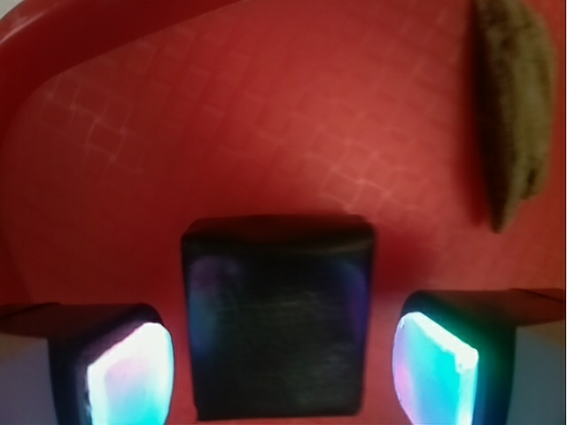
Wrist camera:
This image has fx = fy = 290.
**Question:** Depth reading at the point at [328, 327]?
**Answer:** 6.5 cm

**Question:** Depth reading at the point at [51, 227]?
**Answer:** 8.7 cm

**Question:** Depth reading at the point at [221, 179]?
**Answer:** 8.6 cm

